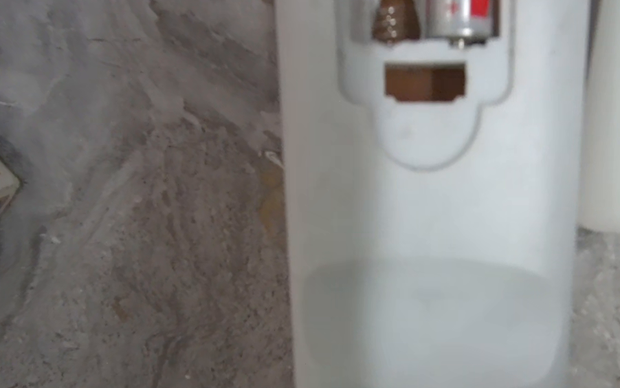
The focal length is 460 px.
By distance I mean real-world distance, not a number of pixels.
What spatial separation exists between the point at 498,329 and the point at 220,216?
0.09m

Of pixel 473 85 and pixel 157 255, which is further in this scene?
pixel 157 255

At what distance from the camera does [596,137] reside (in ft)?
0.25

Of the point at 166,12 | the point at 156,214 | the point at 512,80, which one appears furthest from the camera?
the point at 156,214

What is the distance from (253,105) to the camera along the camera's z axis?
0.12 metres

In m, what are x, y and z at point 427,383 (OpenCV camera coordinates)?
(0.020, 0.029, 0.074)

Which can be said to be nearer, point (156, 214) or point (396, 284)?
point (396, 284)

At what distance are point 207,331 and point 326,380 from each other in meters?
0.08

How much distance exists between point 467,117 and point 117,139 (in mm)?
103

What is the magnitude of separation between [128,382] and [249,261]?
75 millimetres

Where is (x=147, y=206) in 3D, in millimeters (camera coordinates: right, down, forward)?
(-43, 3, 145)

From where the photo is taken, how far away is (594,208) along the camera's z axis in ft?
0.27

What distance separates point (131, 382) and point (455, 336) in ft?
0.47

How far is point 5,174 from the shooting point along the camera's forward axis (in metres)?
0.16

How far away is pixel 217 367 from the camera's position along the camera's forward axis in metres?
0.16

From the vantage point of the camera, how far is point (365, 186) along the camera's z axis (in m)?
0.07

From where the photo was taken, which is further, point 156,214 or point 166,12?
point 156,214

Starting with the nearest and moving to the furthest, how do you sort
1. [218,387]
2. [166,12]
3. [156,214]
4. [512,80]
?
[512,80] → [166,12] → [156,214] → [218,387]

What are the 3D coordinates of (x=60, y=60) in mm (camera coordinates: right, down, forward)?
(-59, -31, 136)

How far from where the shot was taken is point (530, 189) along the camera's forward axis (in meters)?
0.07

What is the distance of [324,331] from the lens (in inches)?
3.14

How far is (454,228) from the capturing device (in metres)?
0.07

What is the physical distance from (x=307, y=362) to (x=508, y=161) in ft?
0.15
